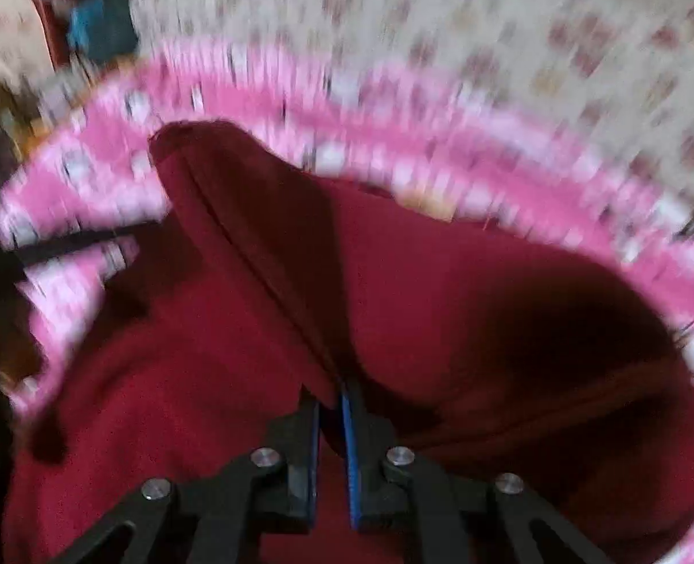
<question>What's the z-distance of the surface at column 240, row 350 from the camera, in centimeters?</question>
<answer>18.4 centimeters</answer>
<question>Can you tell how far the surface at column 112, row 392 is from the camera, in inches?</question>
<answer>7.2 inches</answer>
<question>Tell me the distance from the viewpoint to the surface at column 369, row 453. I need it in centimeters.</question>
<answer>7.8 centimeters</answer>
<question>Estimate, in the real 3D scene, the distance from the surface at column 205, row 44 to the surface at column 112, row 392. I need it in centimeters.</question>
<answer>49.8 centimeters</answer>
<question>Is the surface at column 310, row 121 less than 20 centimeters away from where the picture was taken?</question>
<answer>No</answer>
